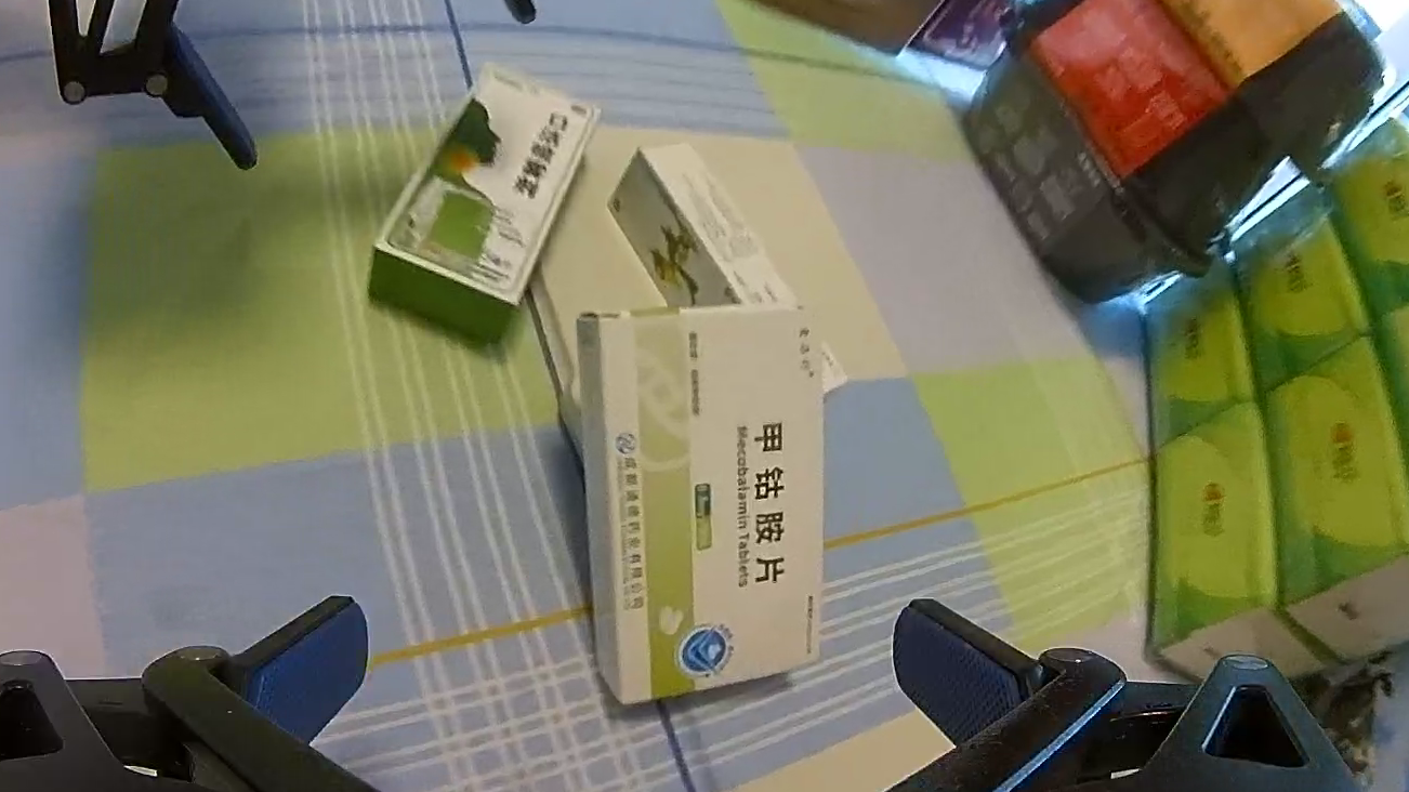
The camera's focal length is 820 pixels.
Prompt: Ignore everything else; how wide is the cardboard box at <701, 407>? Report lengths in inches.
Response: About 2.8 in across.

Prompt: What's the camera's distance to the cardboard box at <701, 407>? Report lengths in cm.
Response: Depth: 22.8 cm.

